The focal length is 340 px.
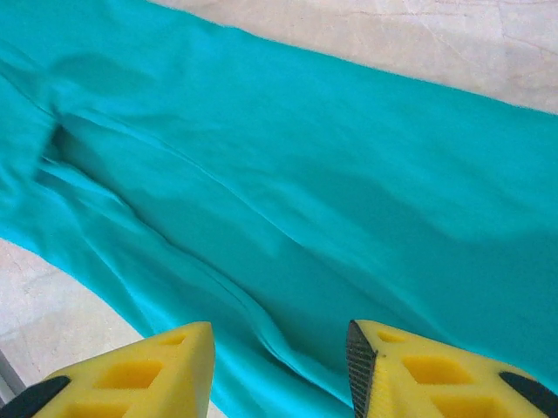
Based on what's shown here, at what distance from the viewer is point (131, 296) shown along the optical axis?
0.24m

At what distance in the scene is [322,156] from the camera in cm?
19.6

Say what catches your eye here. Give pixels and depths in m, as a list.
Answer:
- wrinkled t-shirt (306, 174): 0.199 m

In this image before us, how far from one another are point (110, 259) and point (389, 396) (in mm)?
232

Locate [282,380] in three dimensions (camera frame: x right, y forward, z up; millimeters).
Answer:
(4, 190, -95)

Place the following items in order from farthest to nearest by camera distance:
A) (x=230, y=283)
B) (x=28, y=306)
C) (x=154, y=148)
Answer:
(x=28, y=306) > (x=154, y=148) > (x=230, y=283)

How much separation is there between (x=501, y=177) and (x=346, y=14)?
128 mm

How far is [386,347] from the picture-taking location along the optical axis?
73mm

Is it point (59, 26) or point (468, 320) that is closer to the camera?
point (468, 320)

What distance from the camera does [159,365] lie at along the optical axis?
0.07 m

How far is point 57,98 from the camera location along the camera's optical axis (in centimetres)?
25.3

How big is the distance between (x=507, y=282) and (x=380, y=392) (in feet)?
0.39

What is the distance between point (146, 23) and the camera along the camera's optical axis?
255 mm

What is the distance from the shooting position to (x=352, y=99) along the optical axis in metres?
0.19

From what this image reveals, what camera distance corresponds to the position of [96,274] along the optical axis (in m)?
0.26

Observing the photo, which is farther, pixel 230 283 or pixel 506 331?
pixel 230 283

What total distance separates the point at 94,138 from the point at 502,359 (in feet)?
0.97

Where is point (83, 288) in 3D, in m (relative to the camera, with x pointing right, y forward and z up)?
(-0.163, 0.290, -0.067)
